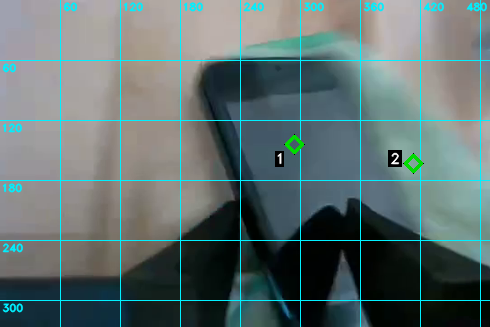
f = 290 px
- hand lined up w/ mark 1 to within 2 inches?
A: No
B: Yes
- B
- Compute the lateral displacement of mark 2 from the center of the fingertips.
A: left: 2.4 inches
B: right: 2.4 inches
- B
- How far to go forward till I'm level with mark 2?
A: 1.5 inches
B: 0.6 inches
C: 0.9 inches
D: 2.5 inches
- A
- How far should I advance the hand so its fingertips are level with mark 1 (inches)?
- 0.5 inches
